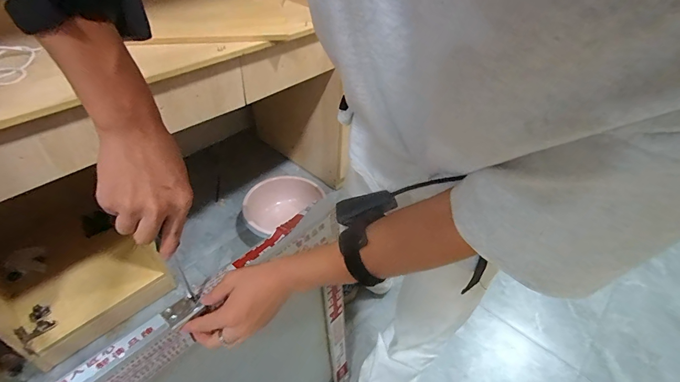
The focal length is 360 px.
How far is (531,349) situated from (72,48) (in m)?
1.32

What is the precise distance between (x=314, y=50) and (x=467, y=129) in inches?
39.80

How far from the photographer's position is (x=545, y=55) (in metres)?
0.17

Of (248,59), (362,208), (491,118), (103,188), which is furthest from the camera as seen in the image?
(248,59)

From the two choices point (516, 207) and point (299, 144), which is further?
point (299, 144)

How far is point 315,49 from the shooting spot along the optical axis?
1.15m

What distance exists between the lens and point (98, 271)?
1.15 meters

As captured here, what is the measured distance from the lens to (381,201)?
1.366 feet

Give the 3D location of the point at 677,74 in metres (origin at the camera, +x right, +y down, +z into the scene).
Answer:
(0.137, -0.047, 0.145)

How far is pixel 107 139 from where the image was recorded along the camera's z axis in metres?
0.31

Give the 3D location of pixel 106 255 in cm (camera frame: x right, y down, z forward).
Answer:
(-78.0, 21.6, 119.5)

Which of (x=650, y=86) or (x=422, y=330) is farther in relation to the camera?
(x=422, y=330)

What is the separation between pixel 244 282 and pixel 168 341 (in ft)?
0.45

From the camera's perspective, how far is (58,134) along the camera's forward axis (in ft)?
2.40

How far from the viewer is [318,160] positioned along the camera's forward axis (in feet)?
5.27

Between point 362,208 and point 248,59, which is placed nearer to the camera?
point 362,208

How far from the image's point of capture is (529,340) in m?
1.16

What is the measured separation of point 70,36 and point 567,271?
1.357 feet

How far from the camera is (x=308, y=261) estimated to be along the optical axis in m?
0.41

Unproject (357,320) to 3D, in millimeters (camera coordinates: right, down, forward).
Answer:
(55, 422, 1163)

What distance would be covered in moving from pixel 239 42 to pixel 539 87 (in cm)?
90.0

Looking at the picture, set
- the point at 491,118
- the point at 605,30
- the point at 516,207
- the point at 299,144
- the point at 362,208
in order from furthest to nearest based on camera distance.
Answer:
1. the point at 299,144
2. the point at 362,208
3. the point at 516,207
4. the point at 491,118
5. the point at 605,30

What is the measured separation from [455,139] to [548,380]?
3.694 ft
